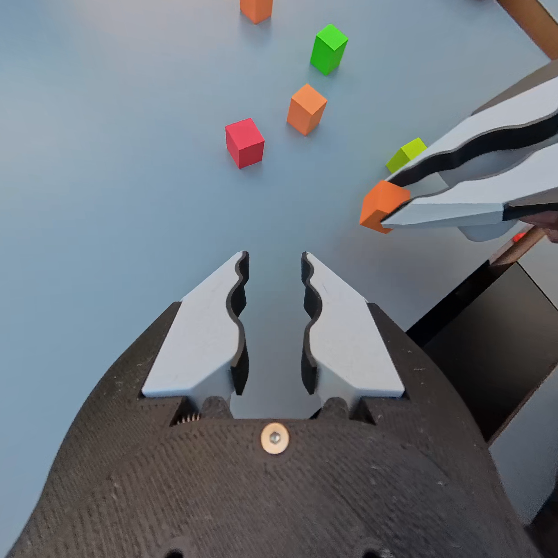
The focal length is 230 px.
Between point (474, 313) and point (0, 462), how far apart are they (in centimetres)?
38.7

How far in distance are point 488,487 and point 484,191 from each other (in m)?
0.139

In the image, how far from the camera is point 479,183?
0.427 feet

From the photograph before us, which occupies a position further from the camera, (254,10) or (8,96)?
(254,10)

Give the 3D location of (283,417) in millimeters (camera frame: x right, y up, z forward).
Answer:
(4, -109, 184)

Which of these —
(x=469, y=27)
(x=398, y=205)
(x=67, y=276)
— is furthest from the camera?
(x=469, y=27)

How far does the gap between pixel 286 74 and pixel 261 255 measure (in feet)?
0.673

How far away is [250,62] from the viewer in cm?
24.9

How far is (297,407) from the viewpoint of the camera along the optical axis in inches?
7.34

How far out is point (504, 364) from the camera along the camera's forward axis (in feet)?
0.719

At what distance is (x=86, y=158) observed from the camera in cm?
20.2

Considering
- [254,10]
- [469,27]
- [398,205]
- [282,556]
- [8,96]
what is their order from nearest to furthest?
[282,556]
[398,205]
[8,96]
[254,10]
[469,27]

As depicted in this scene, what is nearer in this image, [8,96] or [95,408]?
[95,408]

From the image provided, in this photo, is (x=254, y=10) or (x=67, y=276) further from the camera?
(x=254, y=10)

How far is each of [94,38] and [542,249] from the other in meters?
0.505

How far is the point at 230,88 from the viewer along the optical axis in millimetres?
239

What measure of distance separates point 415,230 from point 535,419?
202 mm

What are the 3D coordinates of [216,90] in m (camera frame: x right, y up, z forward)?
(-0.063, 0.190, 0.236)

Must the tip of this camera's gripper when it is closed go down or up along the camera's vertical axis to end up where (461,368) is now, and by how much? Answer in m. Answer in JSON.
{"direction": "down", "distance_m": 0.096}

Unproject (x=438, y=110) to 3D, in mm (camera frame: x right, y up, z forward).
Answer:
(186, 196, 273)

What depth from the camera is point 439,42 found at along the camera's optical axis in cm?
29.6

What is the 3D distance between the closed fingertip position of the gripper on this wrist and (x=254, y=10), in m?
0.289

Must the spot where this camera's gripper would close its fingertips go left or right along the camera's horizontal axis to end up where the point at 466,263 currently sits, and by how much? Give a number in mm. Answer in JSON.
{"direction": "right", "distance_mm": 189}

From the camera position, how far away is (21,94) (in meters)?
0.205

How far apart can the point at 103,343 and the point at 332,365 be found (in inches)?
7.21

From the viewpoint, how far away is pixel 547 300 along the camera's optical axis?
24.1cm

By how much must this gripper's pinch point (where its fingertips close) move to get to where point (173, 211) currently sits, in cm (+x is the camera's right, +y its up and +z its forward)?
(-9.2, 4.5, 5.2)
